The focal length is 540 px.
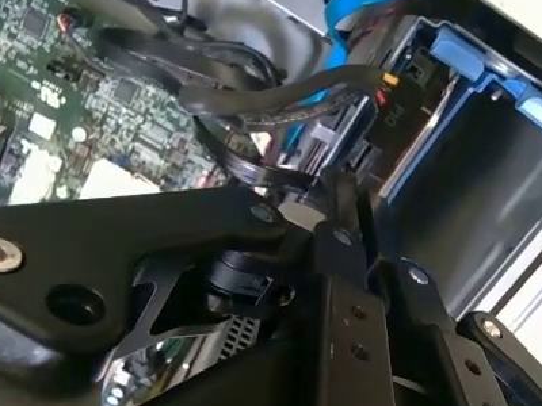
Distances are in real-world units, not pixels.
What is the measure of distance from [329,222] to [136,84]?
0.728 feet

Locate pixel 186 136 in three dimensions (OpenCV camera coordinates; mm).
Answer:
(-49, -39, 325)

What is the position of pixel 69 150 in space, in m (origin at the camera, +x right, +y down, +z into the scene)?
(-0.120, -0.031, 0.339)

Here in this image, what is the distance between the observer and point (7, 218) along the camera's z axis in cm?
8.3

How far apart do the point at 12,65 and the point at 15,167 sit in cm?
6.2

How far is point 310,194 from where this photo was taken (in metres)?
0.154

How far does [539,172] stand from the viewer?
0.188 metres

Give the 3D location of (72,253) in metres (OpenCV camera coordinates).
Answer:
(-0.029, 0.008, 0.082)

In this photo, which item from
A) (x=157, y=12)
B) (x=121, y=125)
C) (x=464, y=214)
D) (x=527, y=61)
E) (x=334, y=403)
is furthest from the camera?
(x=121, y=125)

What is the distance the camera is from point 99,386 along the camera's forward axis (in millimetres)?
75

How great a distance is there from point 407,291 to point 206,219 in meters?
0.046

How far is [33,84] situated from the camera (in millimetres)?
329

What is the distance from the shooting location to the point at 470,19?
15.8cm

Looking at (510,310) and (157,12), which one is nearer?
(157,12)

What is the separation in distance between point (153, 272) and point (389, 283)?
55 millimetres

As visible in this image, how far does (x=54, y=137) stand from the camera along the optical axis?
33.8cm

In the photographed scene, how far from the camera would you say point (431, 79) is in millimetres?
169

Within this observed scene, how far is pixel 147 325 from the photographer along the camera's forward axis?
3.81 inches

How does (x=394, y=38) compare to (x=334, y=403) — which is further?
(x=394, y=38)

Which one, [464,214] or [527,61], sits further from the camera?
[464,214]

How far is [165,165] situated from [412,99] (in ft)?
0.640

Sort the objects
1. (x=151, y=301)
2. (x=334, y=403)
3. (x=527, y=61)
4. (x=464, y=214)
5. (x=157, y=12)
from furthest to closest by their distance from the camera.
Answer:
(x=157, y=12) → (x=464, y=214) → (x=527, y=61) → (x=151, y=301) → (x=334, y=403)
